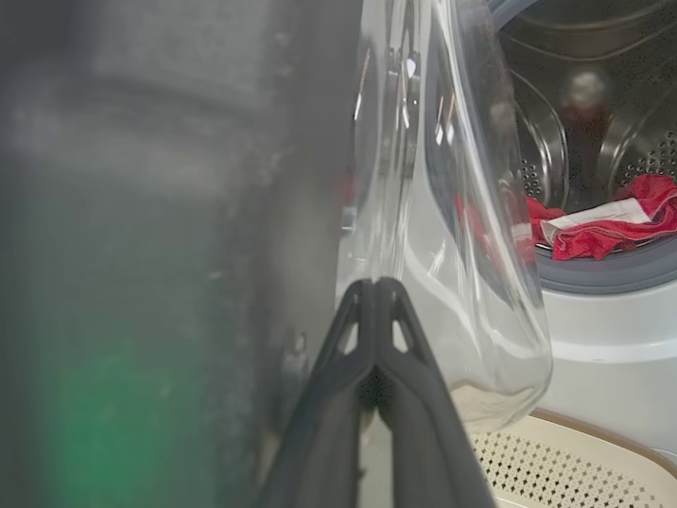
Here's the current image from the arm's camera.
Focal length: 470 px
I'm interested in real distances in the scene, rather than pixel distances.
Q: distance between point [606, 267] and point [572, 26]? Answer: 0.377 metres.
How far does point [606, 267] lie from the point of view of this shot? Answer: 0.475 metres.
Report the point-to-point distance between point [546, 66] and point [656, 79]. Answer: 0.161 metres.
